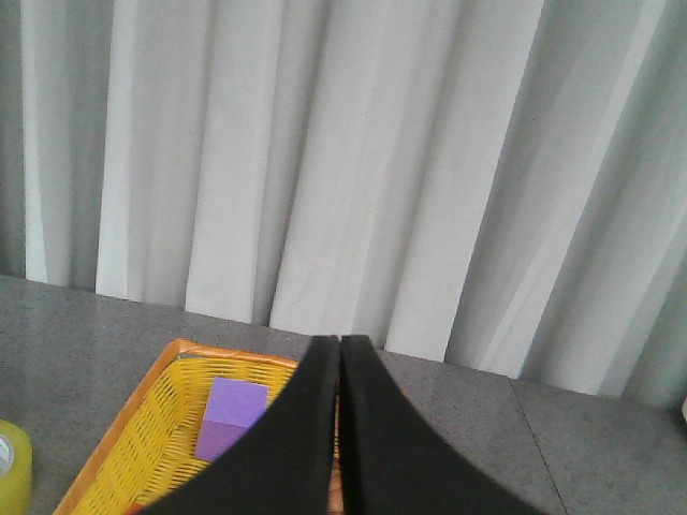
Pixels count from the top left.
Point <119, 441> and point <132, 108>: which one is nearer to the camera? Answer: point <119, 441>
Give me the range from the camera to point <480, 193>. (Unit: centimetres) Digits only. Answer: 70.3
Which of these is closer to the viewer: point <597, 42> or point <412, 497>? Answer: point <412, 497>
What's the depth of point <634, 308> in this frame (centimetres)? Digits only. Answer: 77.5
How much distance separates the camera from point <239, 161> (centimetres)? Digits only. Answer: 71.9
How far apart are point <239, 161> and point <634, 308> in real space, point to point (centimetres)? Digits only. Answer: 60.3
